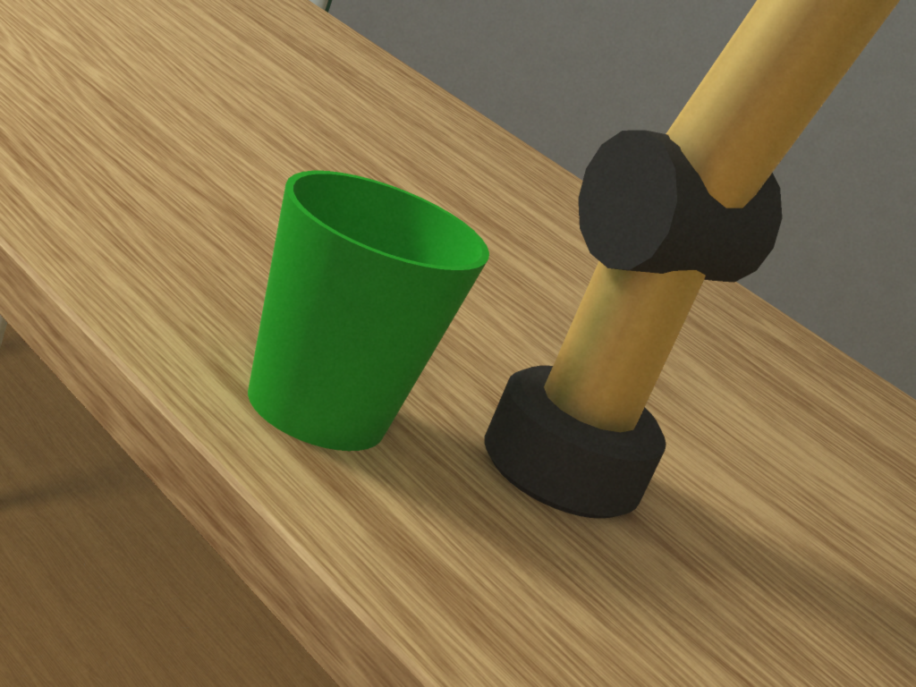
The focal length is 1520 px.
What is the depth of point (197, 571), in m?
2.048
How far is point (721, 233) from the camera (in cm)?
57.7
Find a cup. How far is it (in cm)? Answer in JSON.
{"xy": [355, 305], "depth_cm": 55.6}
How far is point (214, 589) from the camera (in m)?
2.023
